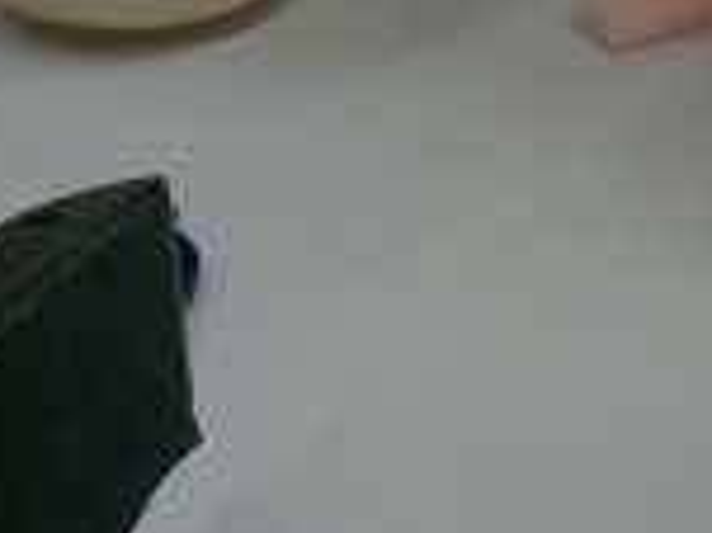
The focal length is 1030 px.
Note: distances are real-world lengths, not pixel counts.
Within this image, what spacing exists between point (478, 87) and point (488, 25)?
39 millimetres

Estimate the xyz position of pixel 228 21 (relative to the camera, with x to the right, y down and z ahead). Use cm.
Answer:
(-3.9, -7.7, 33.4)

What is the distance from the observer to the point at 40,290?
0.077 metres

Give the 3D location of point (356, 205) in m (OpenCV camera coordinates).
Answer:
(0.001, -0.015, 0.259)

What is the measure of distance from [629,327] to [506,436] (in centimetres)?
4.1

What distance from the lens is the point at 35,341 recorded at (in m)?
0.075

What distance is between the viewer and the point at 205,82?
30.6cm

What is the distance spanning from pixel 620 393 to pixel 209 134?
5.31 inches

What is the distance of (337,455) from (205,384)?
3.2 centimetres

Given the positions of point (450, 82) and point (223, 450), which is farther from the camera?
point (450, 82)

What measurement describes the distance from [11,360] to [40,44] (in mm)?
271

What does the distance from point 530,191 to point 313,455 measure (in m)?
0.095

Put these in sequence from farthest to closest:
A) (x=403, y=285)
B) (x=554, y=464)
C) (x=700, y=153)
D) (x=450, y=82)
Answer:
(x=450, y=82) > (x=700, y=153) > (x=403, y=285) > (x=554, y=464)

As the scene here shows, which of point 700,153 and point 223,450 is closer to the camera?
point 223,450

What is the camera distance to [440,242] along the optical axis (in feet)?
0.807

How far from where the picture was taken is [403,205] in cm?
25.8

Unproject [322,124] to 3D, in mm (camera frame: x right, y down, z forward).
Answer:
(-8, -39, 287)

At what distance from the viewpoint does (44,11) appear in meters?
0.306

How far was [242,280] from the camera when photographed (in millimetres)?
240

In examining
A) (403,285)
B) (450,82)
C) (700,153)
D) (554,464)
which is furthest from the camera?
(450,82)

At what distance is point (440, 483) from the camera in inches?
7.62

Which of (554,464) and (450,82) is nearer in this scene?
(554,464)

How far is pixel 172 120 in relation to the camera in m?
0.290
